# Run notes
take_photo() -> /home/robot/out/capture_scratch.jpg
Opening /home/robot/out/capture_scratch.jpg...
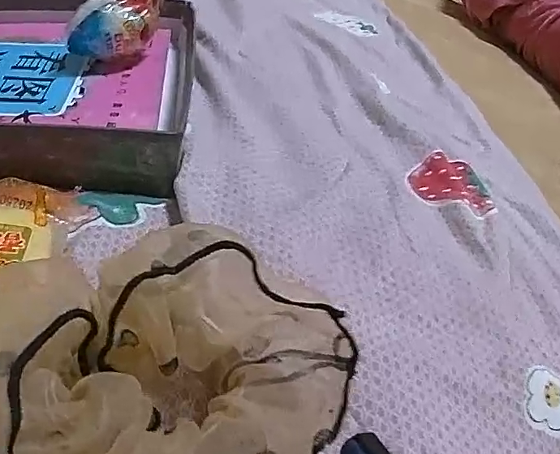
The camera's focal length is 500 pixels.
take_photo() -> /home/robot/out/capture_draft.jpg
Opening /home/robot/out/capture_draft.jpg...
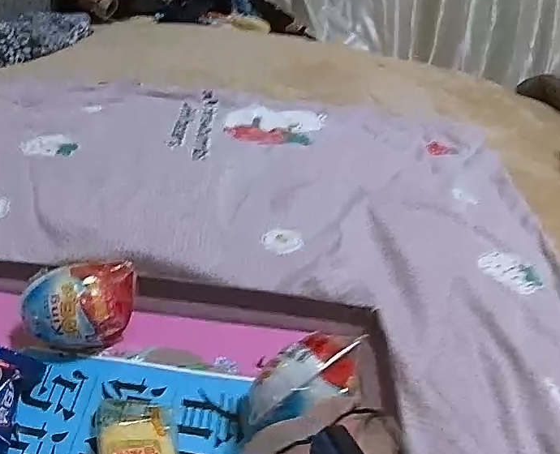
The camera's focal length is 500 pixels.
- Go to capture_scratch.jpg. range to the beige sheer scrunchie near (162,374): 118 millimeters
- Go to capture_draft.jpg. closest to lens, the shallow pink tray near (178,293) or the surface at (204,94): the shallow pink tray near (178,293)
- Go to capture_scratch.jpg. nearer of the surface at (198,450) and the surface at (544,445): the surface at (198,450)
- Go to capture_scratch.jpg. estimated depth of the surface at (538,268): 269 millimeters
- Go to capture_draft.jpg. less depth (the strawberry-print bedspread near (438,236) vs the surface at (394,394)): the surface at (394,394)
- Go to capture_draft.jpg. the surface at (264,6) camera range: 1957 millimeters
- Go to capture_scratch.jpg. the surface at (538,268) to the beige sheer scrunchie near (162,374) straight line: 240 millimeters
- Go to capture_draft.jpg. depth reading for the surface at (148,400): 278 millimeters
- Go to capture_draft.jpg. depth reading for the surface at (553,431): 303 millimeters
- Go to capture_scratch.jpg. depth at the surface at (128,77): 322 millimeters
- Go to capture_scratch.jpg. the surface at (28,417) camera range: 83 millimeters
